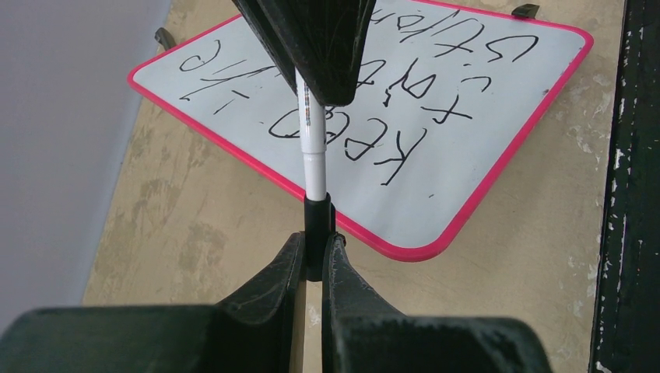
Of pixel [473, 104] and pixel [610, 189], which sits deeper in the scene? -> Pixel [610, 189]
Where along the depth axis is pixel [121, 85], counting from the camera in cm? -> 61.5 cm
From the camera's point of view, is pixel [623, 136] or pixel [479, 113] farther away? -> Pixel [623, 136]
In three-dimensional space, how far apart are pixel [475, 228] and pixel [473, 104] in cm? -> 13.1 cm
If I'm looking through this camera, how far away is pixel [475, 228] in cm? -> 31.9 cm
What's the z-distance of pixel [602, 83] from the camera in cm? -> 29.7 cm
